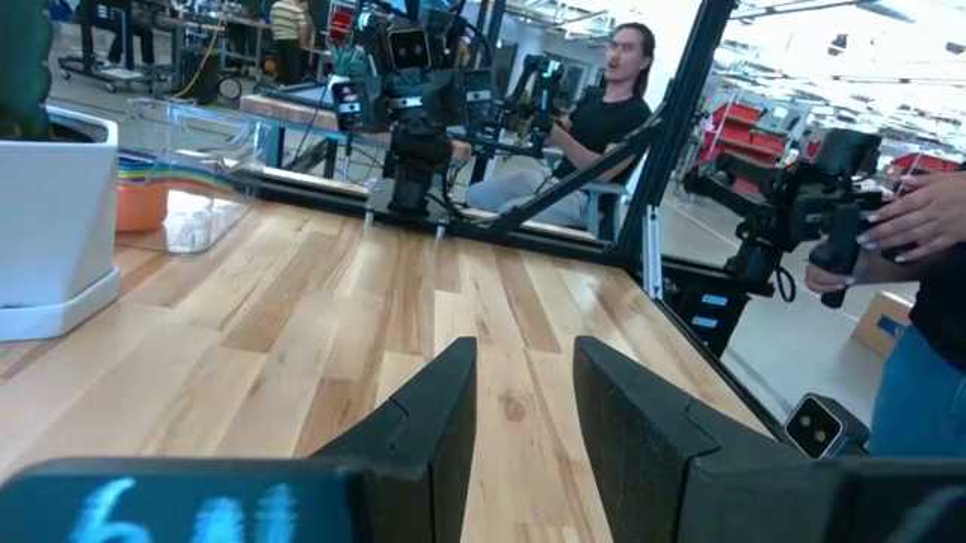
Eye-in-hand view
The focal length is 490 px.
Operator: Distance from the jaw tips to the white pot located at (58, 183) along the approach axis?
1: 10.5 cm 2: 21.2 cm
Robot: 2
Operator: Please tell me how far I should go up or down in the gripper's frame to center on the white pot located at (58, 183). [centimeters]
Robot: up 0.6 cm
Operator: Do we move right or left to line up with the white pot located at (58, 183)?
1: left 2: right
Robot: 1
